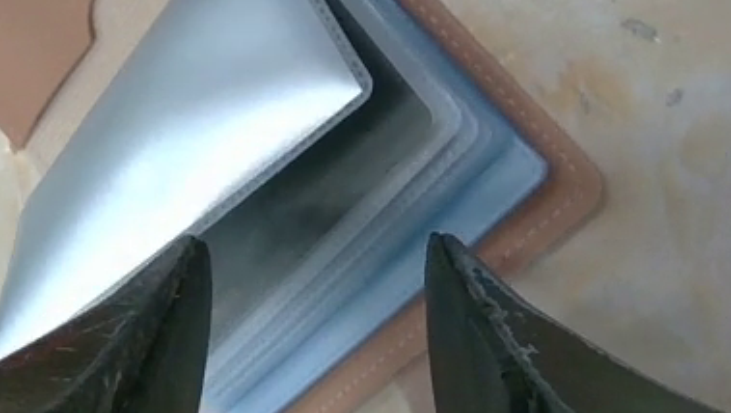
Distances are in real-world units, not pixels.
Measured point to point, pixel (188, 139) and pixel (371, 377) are 7 centimeters apart.
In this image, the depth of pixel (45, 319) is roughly 16 centimeters.
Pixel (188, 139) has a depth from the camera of 15 centimeters.
